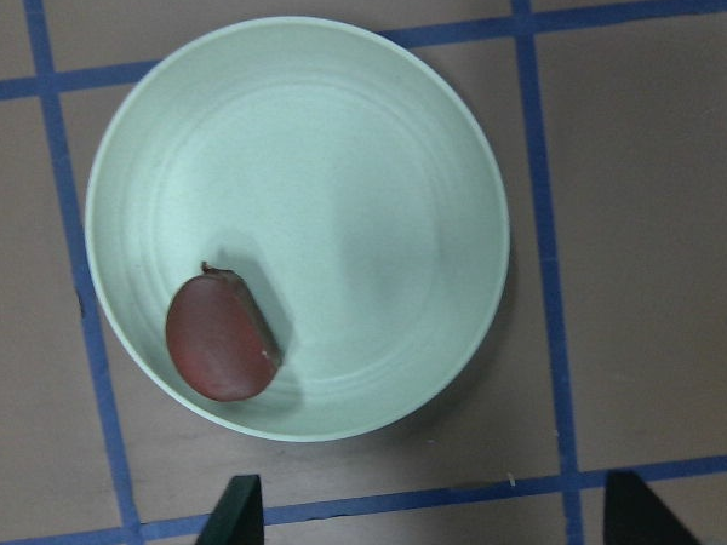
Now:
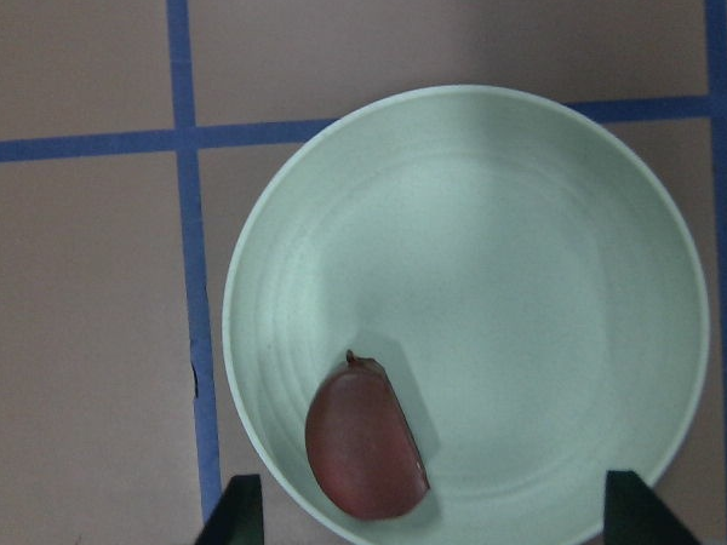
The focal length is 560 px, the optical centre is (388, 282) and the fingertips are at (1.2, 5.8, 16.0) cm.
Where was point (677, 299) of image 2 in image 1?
[484, 198]
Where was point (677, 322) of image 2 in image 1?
[486, 218]
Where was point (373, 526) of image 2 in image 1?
[238, 410]
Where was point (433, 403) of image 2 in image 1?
[290, 307]
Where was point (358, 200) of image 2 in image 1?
[205, 130]
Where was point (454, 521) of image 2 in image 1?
[314, 404]
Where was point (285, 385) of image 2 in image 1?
[156, 299]
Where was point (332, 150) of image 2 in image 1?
[171, 84]
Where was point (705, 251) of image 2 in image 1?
[518, 156]
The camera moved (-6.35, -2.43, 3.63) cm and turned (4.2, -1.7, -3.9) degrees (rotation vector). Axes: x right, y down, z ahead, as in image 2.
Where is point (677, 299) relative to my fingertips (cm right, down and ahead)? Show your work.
In image 1: (484, 198)
Lens distortion: small
With the camera's turn undone = (484, 198) rotated by (-4.2, 1.7, 3.9) degrees = (504, 246)
Shift in x = 504 − 677 = -173 px
Pixels from centre = 504 − 388 = 116 px
Depth = (focal length × move right − pixels from centre × move ahead) / shift = (560 × (-6.35) − 116 × 3.63) / (-173) = (-3556 − 421.08) / (-173) = -3977.08 / (-173) = 23.0 cm
Right of the camera = (x − centre x) × depth / focal length = (677 − 388) × 23.0 / 560 = 11.9 cm
Down from the camera = (y − centre y) × depth / focal length = (299 − 282) × 23.0 / 560 = 0.7 cm
From the fingertips = (right, down, depth) − fingertips = (11.9, 0.7, 23.0) − (1.2, 5.8, 16.0) = (10.7, -5.1, 7.0) cm
Is that point where the fingertips would close? no
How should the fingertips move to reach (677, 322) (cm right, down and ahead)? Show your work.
In image 1: (486, 218)
Lens distortion: small
With the camera's turn undone = (486, 218) rotated by (-4.2, 1.7, 3.9) degrees = (505, 266)
Shift in x = 505 − 677 = -172 px
Pixels from centre = 505 − 388 = 117 px
Depth = (focal length × move right − pixels from centre × move ahead) / shift = (560 × (-6.35) − 117 × 3.63) / (-172) = (-3556 − 424.71) / (-172) = -3980.71 / (-172) = 23.1 cm
Right of the camera = (x − centre x) × depth / focal length = (677 − 388) × 23.1 / 560 = 11.9 cm
Down from the camera = (y − centre y) × depth / focal length = (322 − 282) × 23.1 / 560 = 1.6 cm
From the fingertips = (right, down, depth) − fingertips = (11.9, 1.6, 23.1) − (1.2, 5.8, 16.0) = (10.7, -4.2, 7.1) cm
Is that point where the fingertips would close? no
